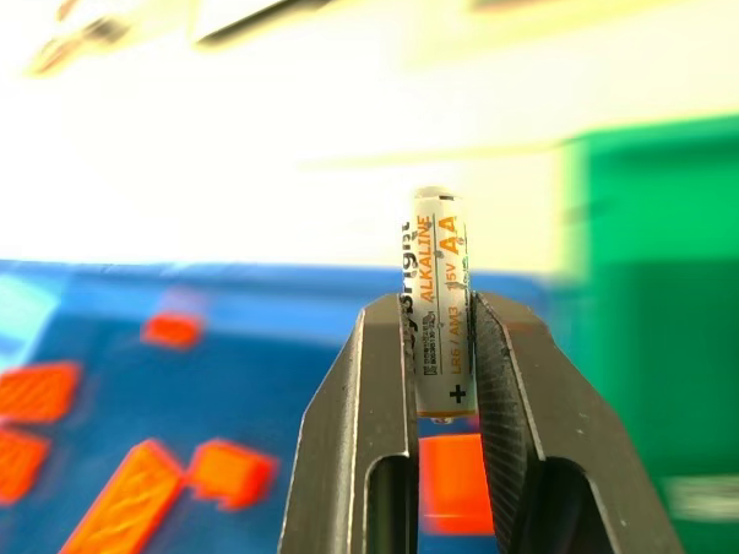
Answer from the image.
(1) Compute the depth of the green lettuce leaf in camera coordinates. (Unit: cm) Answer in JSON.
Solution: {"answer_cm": null}
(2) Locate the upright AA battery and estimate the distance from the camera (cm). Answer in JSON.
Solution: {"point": [435, 245], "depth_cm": 9.4}
